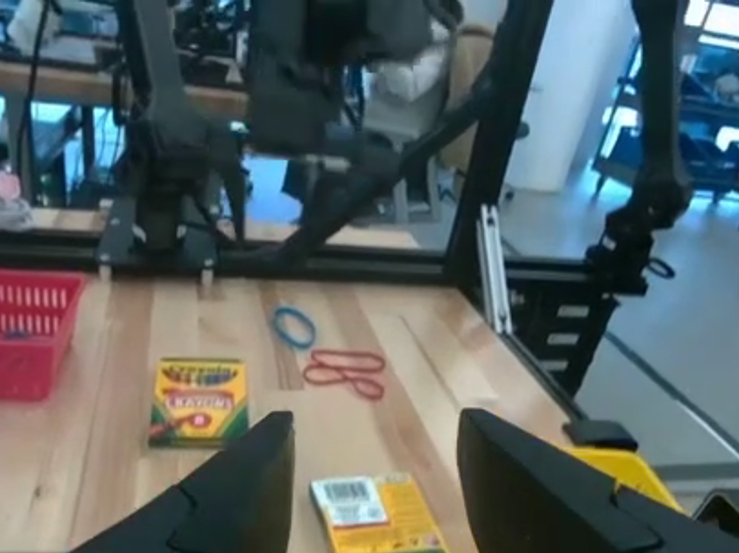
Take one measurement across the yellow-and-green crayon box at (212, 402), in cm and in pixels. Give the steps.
Physical span ≈ 6.9 cm
Opposite edges: (153, 402), (246, 402)
Span in the image = 246 − 153 = 93 px
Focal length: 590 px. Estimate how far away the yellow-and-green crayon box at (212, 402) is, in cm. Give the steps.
Depth = focal length × physical span / span in the image = 590 × 6.9 / 93 = 43.8 cm
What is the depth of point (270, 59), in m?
0.414
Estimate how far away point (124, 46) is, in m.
0.575
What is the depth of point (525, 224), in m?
3.591
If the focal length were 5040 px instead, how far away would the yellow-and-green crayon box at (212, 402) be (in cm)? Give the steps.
Depth = focal length × physical span / span in the image = 5040 × 6.9 / 93 = 373.9 cm
